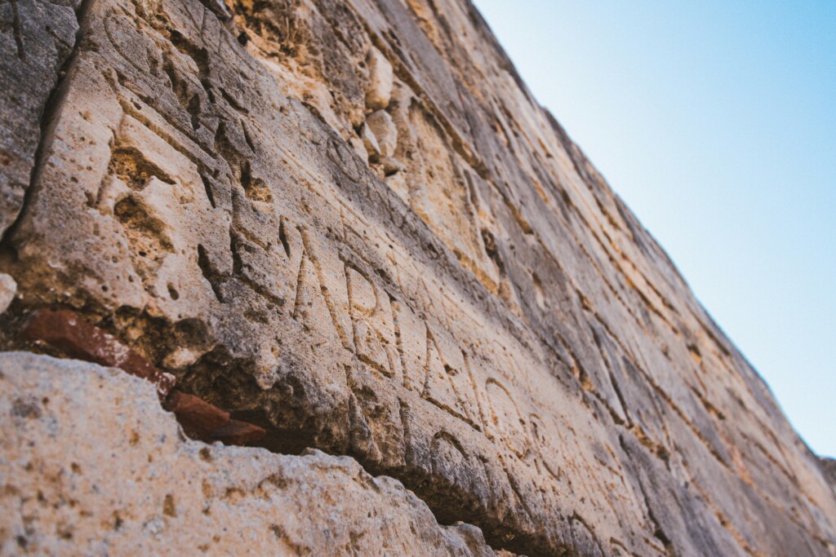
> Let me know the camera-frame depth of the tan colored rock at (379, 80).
Close to 148.9cm.
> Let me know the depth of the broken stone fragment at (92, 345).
Close to 70.4cm.
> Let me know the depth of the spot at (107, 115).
Close to 80.1cm.
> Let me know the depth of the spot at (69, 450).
Close to 63.7cm.
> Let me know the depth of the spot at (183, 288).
Close to 76.1cm.
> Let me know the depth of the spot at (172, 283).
Close to 75.7cm.
